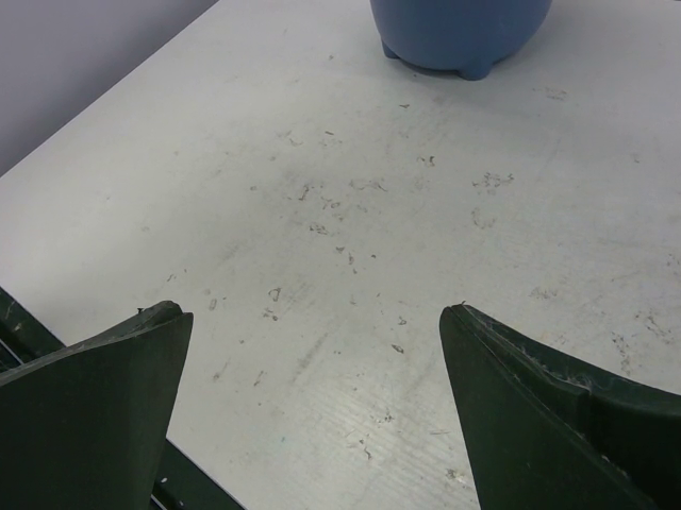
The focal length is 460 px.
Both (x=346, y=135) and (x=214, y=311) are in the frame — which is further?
(x=346, y=135)

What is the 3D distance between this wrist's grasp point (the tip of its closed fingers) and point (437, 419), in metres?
0.219

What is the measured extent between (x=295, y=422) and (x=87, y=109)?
1.906 feet

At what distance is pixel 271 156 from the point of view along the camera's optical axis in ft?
1.728

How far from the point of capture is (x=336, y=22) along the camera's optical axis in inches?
26.38

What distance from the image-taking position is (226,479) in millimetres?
330

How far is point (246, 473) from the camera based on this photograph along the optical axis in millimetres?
330

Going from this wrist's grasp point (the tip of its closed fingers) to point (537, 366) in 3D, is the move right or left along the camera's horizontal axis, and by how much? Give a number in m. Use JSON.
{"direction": "right", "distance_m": 0.048}

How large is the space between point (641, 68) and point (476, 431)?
53.1 cm

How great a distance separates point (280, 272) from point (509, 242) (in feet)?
0.670

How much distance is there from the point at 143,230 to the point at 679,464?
51.4 cm

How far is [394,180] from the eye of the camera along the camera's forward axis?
47.1 cm

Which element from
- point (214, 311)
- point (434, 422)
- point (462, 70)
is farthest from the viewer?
point (462, 70)

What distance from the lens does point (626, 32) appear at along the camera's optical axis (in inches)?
21.07

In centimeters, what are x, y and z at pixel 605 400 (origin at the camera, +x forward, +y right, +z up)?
(7.2, 4.1, -2.2)

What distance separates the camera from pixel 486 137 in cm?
48.1

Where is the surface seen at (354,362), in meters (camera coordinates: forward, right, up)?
(0.364, 0.011, -0.085)

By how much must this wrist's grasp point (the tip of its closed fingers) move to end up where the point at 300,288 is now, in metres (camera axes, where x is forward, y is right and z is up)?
(0.266, -0.027, -0.012)

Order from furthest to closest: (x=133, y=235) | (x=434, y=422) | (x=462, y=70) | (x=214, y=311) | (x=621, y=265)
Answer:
(x=462, y=70), (x=133, y=235), (x=214, y=311), (x=621, y=265), (x=434, y=422)

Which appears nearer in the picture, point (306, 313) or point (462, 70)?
point (306, 313)

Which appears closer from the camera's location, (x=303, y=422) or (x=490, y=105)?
(x=303, y=422)

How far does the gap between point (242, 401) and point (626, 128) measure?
17.16 inches

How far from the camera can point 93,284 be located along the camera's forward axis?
0.466 metres

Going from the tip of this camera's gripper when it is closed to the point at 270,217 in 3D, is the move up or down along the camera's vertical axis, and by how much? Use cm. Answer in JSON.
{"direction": "up", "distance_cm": 5.7}

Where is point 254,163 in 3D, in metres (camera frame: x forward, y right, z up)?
(0.526, -0.098, 0.105)

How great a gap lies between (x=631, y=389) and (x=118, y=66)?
0.842 meters

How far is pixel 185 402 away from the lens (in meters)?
0.371
